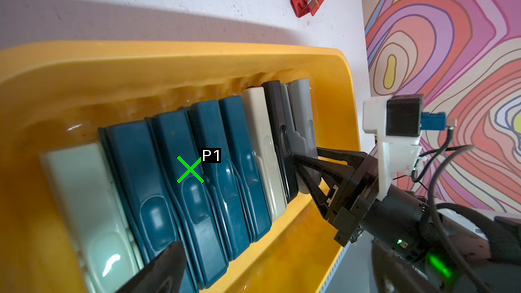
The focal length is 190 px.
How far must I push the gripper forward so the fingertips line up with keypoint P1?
~2.4 inches
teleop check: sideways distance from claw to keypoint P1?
Left by 2.5 inches
